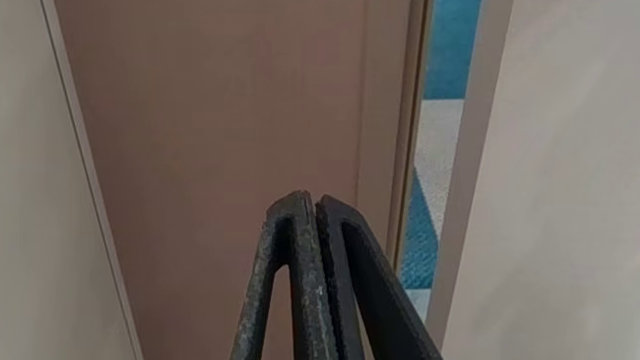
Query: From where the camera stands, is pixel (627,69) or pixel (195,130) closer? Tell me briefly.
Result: Pixel (627,69) is the nearer one.
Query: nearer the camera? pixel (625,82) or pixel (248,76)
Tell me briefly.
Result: Pixel (625,82) is nearer.
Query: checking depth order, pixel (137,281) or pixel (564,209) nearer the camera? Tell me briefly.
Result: That's pixel (564,209).
